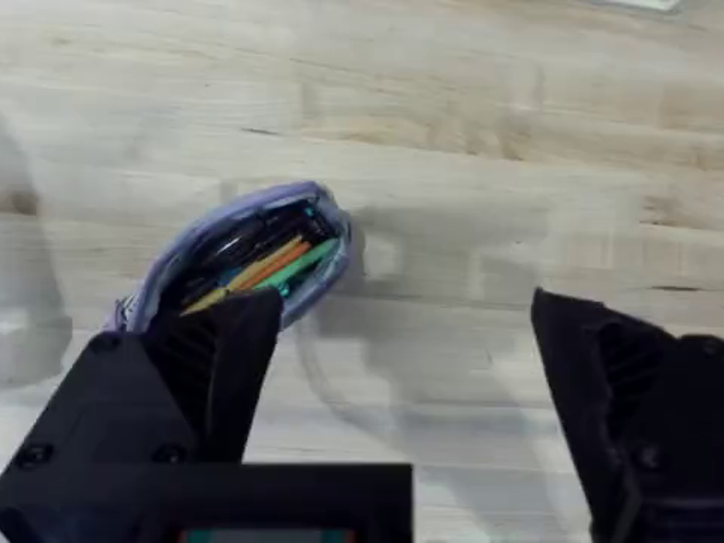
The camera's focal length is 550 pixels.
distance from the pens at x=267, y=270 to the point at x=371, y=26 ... 23.3 centimeters
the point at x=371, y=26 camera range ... 48.3 centimeters
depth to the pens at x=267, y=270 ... 45.2 centimeters
